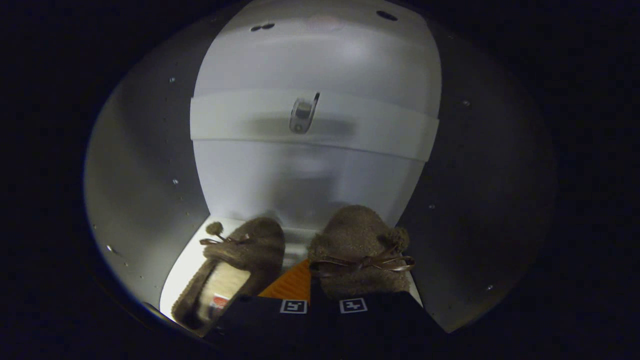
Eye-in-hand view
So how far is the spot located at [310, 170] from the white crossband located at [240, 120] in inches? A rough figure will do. Somewhere around 4 inches.
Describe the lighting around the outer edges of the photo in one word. Dark
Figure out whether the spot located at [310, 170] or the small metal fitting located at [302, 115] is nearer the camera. The small metal fitting is nearer the lens.
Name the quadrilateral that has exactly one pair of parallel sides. A trapezoid (trapezium)
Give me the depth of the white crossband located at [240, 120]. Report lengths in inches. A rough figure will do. 6 inches from the camera.
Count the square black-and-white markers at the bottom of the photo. Two markers
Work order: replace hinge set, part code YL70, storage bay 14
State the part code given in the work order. YL70
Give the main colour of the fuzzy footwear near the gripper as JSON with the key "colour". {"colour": "brown"}
